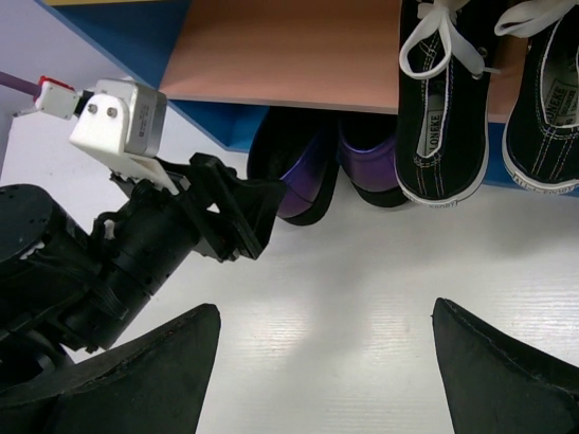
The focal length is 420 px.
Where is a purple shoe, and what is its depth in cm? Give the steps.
Location: (293, 147)
Edges: (249, 156), (336, 173)
Size in pixels = sqrt((336 - 249)**2 + (173 - 156)**2) = 89 px
Actual size ~ 9.7 cm
Depth = focal length * actual size / size in pixels = 420 * 9.7 / 89 = 45.8 cm
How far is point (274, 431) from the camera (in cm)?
45.8
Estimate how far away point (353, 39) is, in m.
0.370
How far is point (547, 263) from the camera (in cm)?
40.6
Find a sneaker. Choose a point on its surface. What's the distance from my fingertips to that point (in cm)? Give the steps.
Where the fingertips would meet: pixel (325, 311), depth ~ 14.9 cm
Sneaker: pixel (449, 41), depth ~ 24.1 cm
Ahead = object depth - fingertip depth = 24.1 - 14.9 = 9.2 cm
Right of the fingertips ~ 6.9 cm
Down from the fingertips ~ -14.4 cm
Straight-line distance = sqrt(ahead**2 + right**2 + down**2) = sqrt(9.2**2 + 6.9**2 + (-14.4)**2) = 18.4 cm
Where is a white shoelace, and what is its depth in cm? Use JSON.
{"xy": [531, 16], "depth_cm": 22.7}
